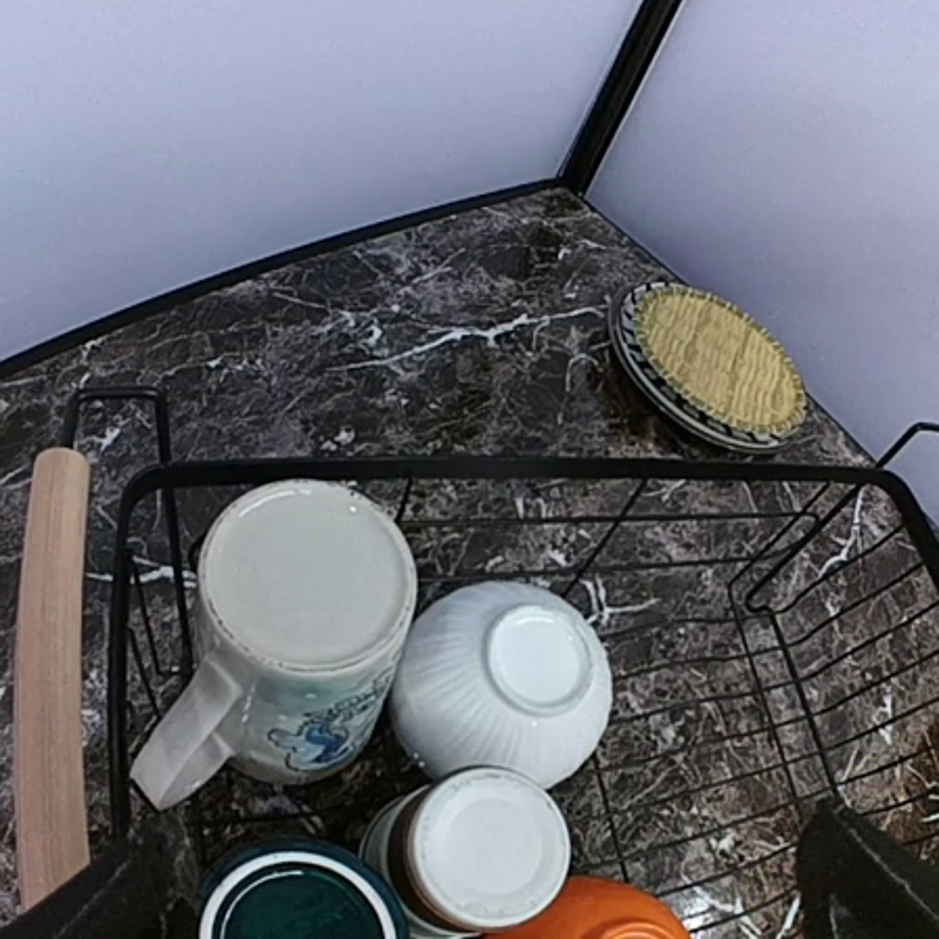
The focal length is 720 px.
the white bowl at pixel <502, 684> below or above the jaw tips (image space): above
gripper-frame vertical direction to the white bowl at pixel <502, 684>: down
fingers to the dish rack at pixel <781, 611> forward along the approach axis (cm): 33.4
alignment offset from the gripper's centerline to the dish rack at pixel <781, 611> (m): 0.208 to the right; 0.192 down
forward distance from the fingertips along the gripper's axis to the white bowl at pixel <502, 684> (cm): 18.6
